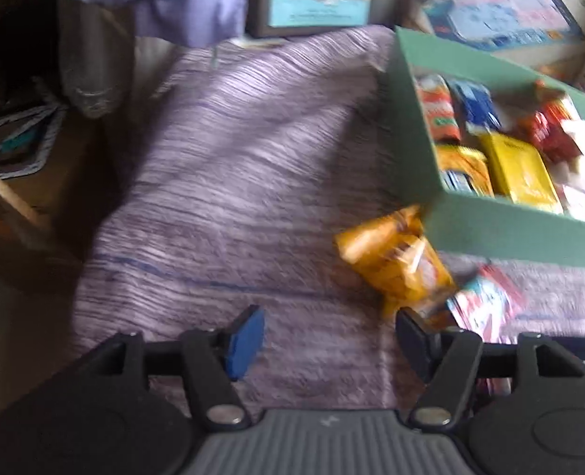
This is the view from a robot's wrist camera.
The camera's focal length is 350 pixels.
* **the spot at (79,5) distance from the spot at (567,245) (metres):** 0.635
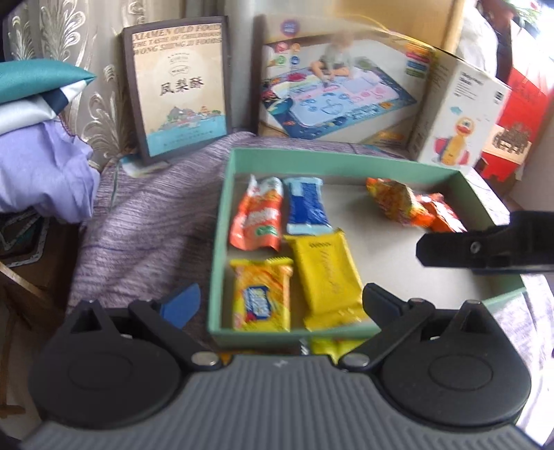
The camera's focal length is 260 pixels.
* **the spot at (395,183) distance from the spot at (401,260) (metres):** 0.097
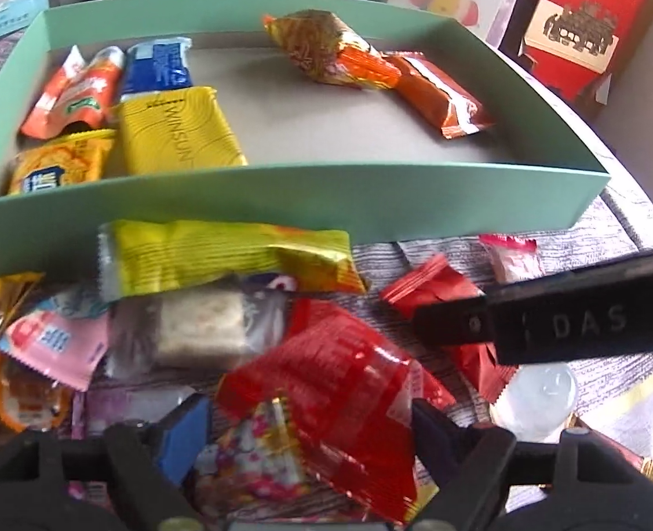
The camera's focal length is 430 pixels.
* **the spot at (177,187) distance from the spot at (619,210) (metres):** 0.367
